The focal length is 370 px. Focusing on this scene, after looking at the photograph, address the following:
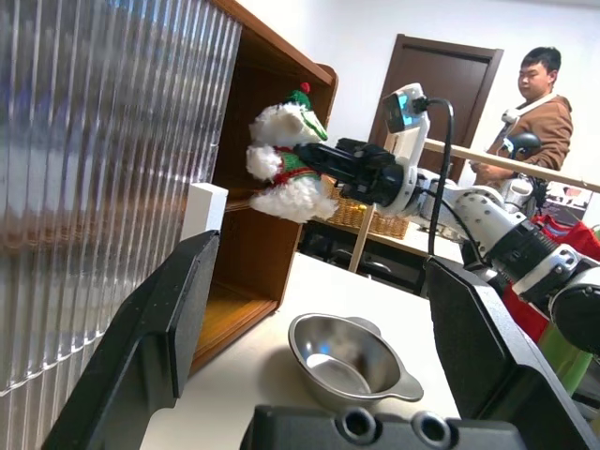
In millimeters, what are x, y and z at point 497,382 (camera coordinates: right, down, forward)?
(39, 31, 72)

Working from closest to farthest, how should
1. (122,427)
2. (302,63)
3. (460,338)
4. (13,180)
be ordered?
1. (122,427)
2. (460,338)
3. (13,180)
4. (302,63)

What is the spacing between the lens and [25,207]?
0.533 ft

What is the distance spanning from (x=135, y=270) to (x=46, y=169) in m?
0.090

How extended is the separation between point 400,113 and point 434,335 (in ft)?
1.025

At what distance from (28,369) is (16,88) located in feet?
0.458

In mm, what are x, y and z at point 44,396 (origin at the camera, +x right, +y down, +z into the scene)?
(-142, 95, 202)

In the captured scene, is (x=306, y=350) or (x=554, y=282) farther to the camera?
(x=306, y=350)

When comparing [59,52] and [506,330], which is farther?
[59,52]

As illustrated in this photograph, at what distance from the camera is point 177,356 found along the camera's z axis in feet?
0.234

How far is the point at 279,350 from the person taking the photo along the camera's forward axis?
443 millimetres

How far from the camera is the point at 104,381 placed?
0.202 feet

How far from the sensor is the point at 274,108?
35.9 cm

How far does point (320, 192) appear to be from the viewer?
0.383 metres

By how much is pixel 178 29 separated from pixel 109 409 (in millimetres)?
211

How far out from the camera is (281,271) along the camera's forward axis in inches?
19.87

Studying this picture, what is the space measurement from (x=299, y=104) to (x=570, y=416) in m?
0.349

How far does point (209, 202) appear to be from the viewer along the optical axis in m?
0.254

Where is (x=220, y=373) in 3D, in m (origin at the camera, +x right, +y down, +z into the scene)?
(-0.083, 0.154, 0.381)

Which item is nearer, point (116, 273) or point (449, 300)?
point (449, 300)

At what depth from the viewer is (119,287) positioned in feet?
0.751

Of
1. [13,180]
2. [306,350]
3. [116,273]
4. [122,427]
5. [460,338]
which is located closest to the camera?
[122,427]

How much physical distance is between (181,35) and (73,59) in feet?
0.234
